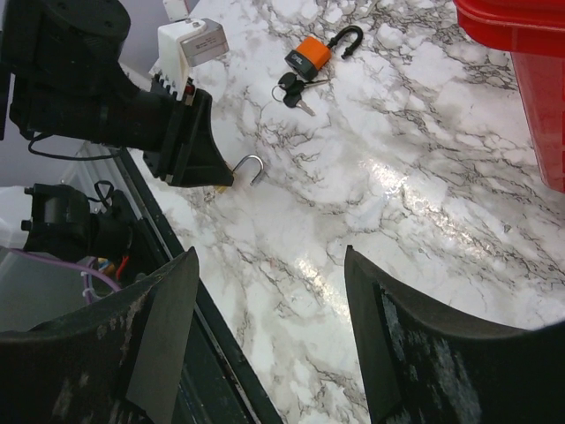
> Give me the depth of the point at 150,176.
about 55.7 centimeters
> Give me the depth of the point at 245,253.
about 41.7 centimeters
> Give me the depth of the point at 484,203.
about 29.5 centimeters
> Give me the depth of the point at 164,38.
about 29.9 centimeters
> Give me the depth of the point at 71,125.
about 28.1 centimeters
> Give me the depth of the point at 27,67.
about 23.8 centimeters
